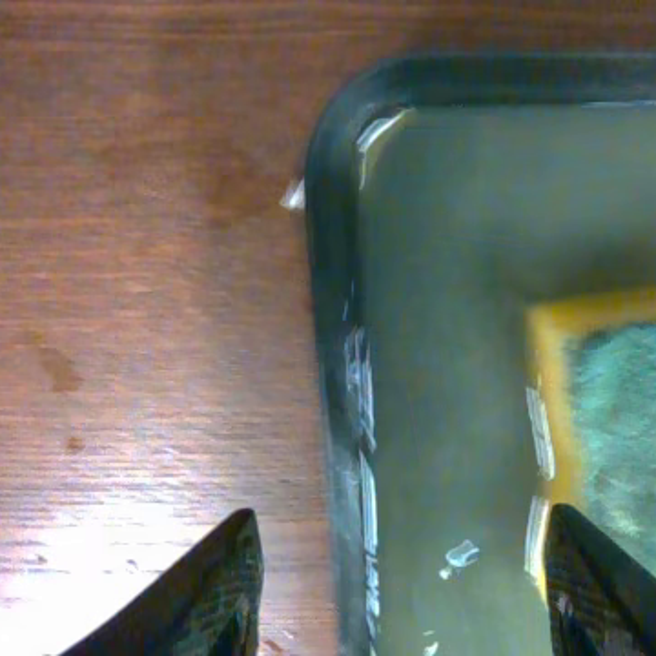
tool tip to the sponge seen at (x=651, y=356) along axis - 57mm
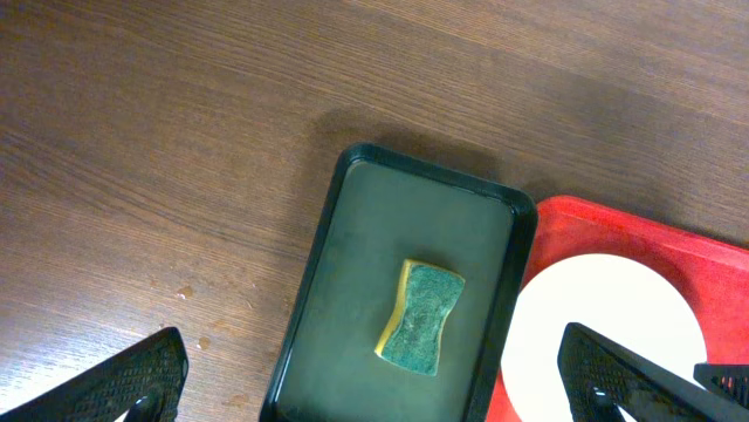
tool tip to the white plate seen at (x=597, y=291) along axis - 229mm
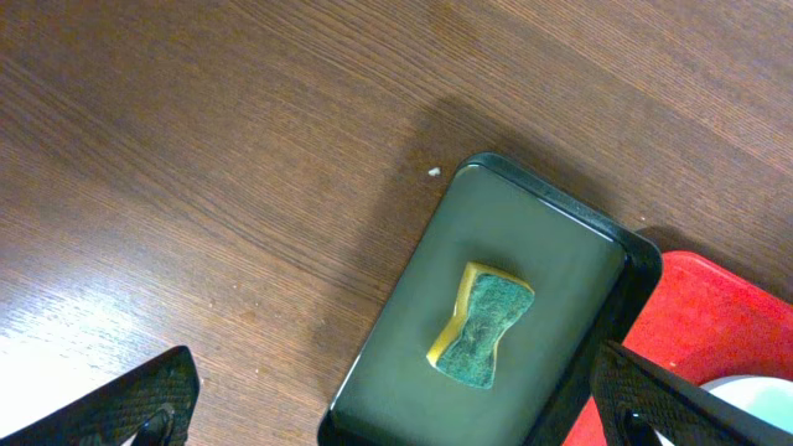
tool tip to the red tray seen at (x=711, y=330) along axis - 219mm
